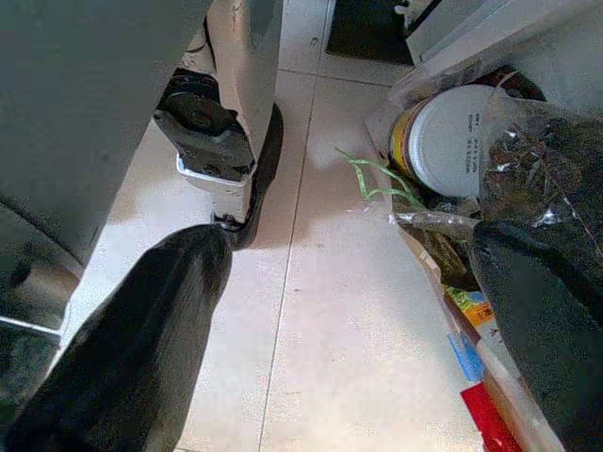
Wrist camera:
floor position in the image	column 320, row 236
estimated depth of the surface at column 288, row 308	0.59 metres
